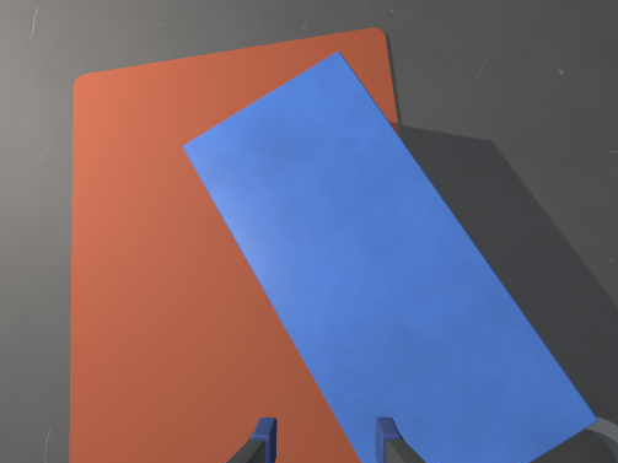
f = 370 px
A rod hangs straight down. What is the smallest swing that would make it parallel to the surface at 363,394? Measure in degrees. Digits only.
90
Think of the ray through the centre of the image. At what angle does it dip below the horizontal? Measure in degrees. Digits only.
73
